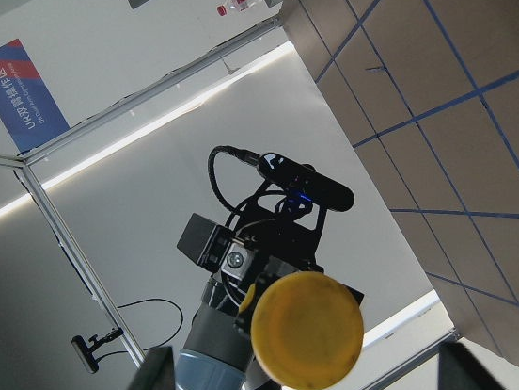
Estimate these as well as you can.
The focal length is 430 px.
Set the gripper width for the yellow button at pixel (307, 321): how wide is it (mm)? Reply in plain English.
To fit around the yellow button at pixel (307, 321), the fingers should spread 39 mm.
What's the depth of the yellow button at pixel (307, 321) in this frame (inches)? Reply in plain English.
Seen from the camera, the yellow button at pixel (307, 321) lies at a depth of 6.0 in.
